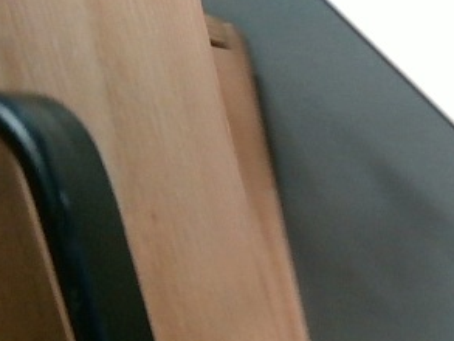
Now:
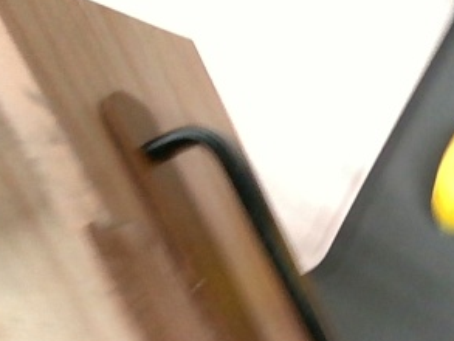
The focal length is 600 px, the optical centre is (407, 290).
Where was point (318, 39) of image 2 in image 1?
out of view
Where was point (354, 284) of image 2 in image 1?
out of view
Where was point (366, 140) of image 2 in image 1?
out of view
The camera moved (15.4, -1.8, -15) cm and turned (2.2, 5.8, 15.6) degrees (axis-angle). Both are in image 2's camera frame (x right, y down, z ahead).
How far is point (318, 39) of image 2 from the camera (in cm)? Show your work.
In image 1: out of view, so can't triangulate
Depth: about 45.1 cm
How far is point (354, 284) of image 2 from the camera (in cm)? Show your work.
In image 1: out of view, so can't triangulate
Depth: about 50.0 cm
